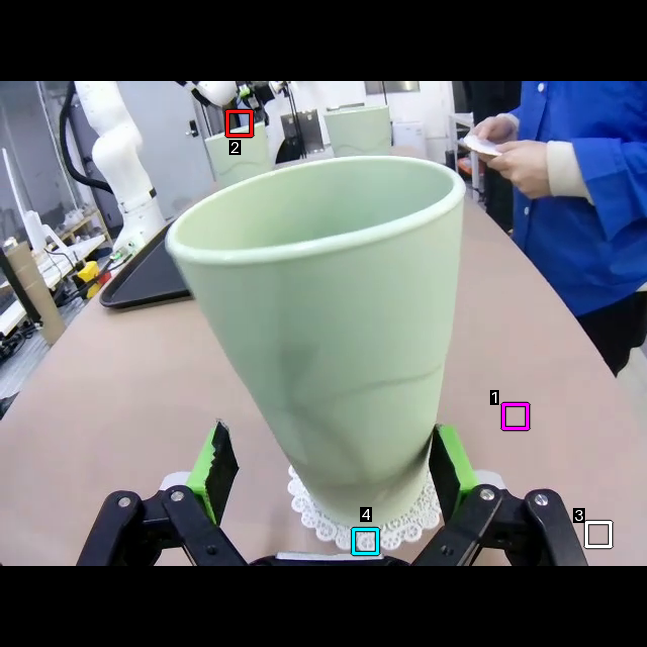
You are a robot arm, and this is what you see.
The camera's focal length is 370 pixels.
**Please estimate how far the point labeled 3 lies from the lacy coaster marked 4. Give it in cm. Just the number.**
12.9

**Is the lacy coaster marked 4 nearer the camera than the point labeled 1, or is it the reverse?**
lacy coaster marked 4

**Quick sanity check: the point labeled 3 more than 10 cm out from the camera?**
Yes.

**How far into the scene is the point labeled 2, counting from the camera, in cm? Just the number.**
339.1

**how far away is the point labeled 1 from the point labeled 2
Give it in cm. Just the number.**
405.0

